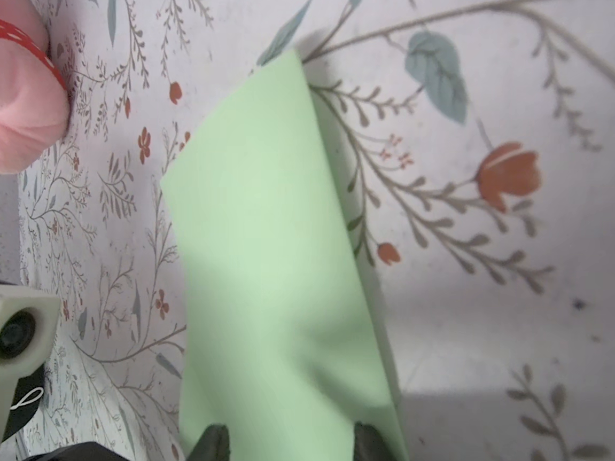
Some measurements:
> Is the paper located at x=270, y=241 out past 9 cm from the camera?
yes
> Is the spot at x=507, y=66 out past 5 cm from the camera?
yes
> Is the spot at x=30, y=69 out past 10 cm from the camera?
yes
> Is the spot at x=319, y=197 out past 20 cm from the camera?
no
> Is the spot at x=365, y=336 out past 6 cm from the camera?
yes
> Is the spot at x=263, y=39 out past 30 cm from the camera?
no
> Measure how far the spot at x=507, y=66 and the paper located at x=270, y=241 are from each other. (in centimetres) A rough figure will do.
8 cm
